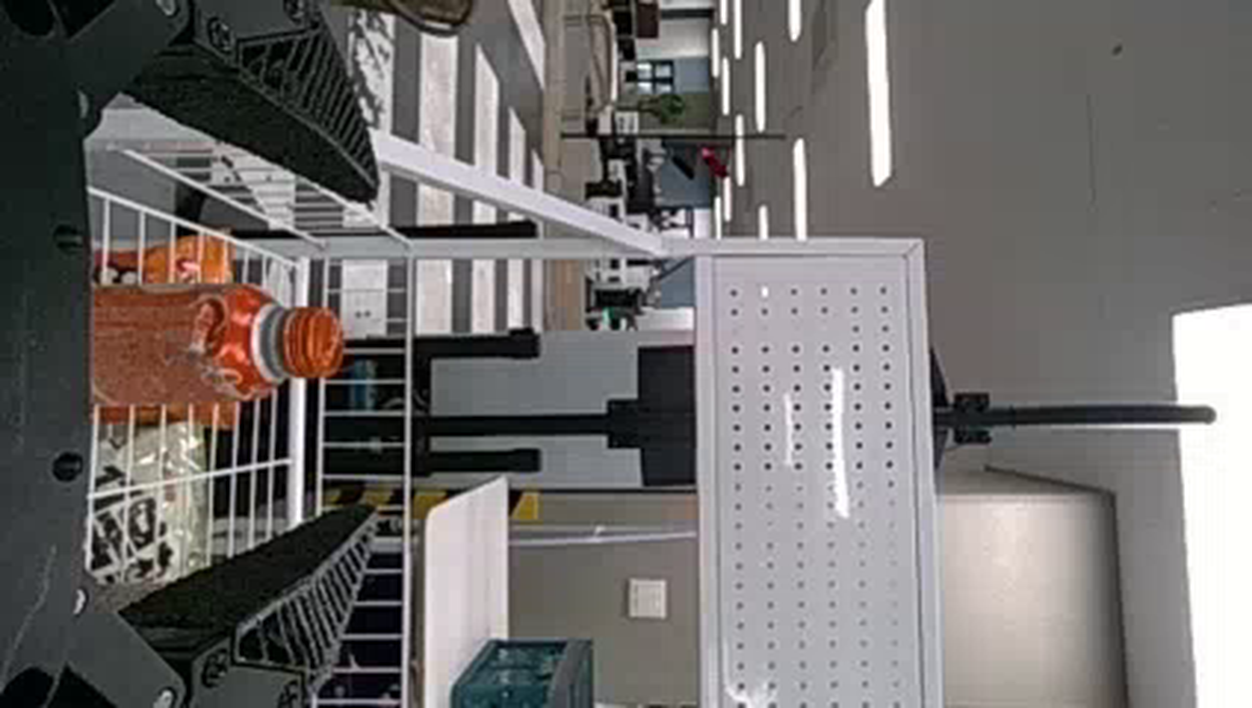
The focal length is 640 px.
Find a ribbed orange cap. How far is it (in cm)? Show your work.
Pixel: (314, 331)
Opposite edges: (314, 308), (314, 376)
Apparent size = 376 - 308 = 68 px
Physical size ~ 3.6 cm
Depth = focal length * physical size / apparent size = 640 * 3.6 / 68 = 33.9 cm
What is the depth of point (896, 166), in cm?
375.6
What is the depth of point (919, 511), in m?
0.526
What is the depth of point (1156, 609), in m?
1.861
